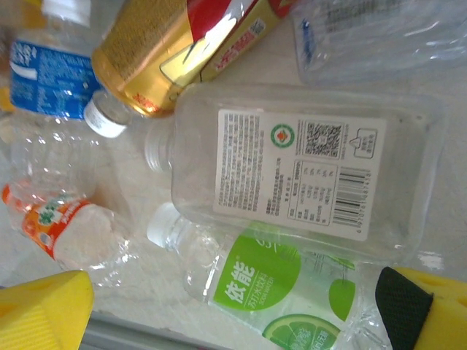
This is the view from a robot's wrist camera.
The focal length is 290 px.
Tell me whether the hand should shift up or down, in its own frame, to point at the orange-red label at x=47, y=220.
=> Move down.
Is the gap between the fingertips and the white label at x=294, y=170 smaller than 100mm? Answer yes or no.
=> yes
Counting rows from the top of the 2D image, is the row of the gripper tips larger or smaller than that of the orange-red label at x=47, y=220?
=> The row number is larger for the gripper tips.
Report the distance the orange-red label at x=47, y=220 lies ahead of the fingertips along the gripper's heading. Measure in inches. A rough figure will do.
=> About 5in.
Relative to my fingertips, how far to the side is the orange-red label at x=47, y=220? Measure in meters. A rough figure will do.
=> I'd say 0.15m to the left.
